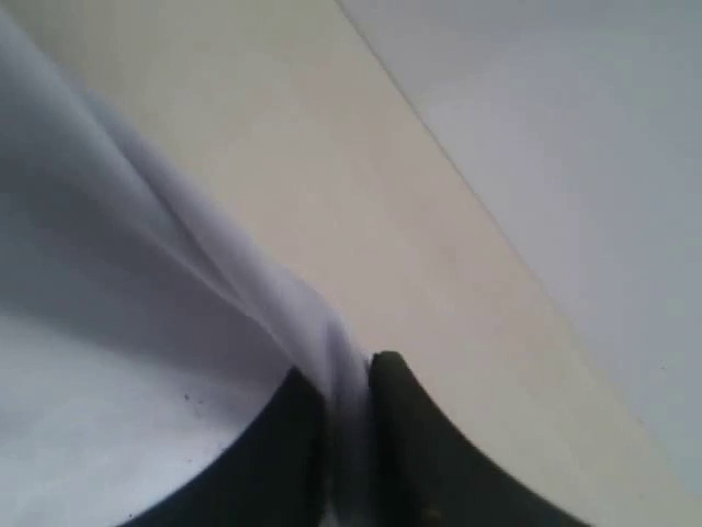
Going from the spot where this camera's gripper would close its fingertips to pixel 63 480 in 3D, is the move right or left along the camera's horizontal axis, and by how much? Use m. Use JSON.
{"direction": "left", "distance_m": 0.078}

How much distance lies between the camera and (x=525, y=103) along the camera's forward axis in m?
0.22

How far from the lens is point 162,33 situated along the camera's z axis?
192mm

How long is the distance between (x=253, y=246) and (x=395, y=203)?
0.238 feet

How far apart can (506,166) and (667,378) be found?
0.444 feet

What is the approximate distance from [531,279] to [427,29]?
0.431 ft

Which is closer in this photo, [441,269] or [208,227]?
[208,227]

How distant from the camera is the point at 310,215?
21.0 centimetres

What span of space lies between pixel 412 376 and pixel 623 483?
242mm

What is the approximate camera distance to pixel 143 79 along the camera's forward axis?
185mm

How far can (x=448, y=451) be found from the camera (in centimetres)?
7.8

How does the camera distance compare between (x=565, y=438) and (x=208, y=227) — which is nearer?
(x=208, y=227)

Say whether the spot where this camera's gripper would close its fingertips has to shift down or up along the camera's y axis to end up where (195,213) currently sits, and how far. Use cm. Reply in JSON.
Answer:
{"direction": "up", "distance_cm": 4.2}

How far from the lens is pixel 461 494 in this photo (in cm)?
6.7

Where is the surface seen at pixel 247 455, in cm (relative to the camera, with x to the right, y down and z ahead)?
(-1.4, 3.0, 7.7)

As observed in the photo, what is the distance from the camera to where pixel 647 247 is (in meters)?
0.23

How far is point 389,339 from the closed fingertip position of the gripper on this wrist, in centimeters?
10.0

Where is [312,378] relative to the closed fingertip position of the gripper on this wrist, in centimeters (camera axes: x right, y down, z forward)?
(-0.6, -0.7, -1.9)

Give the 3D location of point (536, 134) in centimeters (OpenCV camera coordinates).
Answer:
(7.7, -4.5, 22.5)

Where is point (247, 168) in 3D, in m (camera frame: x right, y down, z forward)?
(-0.038, -0.027, 0.199)

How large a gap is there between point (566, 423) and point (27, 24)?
27.6cm

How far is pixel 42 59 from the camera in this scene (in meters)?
0.17

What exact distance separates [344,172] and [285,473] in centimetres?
16.2

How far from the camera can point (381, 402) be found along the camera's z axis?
98mm

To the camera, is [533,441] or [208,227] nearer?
[208,227]
